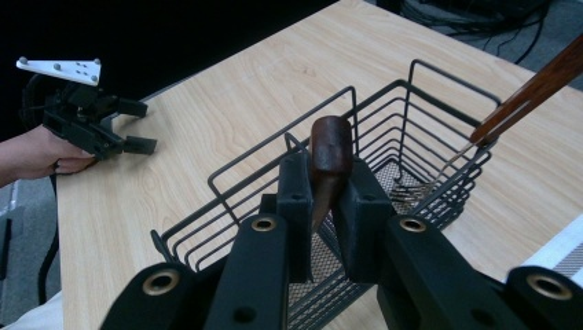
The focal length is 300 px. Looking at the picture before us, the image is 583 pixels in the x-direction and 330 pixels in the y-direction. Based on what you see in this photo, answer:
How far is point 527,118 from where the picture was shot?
1.089 feet

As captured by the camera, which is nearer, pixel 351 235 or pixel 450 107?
pixel 351 235

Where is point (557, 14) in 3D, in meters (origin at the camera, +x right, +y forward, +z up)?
(1.212, 1.355, 0.683)

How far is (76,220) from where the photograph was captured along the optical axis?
1.236 ft

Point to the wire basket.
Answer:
[385,109]

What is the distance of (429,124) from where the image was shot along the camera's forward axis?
0.356 meters

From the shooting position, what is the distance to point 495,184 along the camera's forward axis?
11.51 inches

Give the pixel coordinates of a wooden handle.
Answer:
(330,147)

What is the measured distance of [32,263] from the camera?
1165 millimetres

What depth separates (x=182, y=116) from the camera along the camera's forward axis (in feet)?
1.516

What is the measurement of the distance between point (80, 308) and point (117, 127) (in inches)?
11.12

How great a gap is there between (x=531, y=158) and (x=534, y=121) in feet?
0.180

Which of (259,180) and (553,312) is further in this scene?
(259,180)

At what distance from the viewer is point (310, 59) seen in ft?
1.589

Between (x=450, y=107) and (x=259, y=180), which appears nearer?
(x=450, y=107)

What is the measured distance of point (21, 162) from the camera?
382 mm

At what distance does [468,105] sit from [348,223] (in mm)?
353

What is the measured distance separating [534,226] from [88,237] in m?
0.469

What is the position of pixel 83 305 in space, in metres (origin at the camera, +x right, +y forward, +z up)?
(-0.213, 0.303, -0.145)
